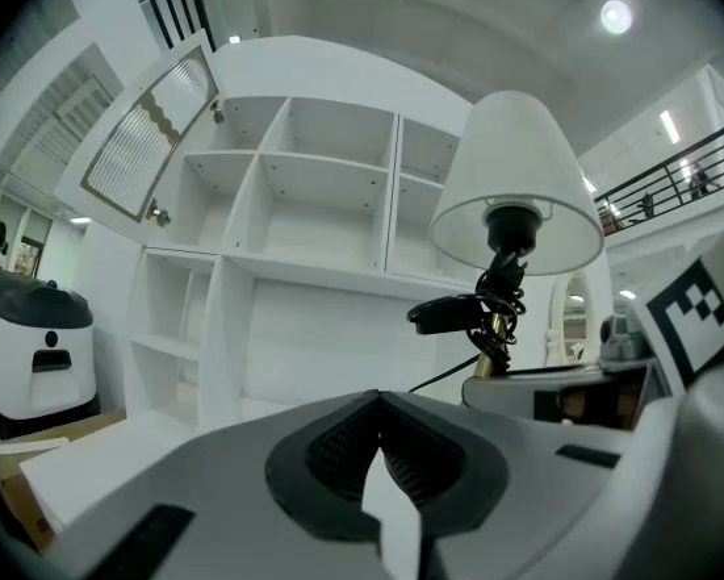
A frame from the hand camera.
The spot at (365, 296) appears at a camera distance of 71.0 centimeters.
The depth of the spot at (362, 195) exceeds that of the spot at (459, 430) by 59.2 centimeters.
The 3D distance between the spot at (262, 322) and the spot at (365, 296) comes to 37.6 centimeters.
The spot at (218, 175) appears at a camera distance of 58.2 centimeters.
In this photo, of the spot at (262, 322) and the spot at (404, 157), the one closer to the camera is the spot at (262, 322).
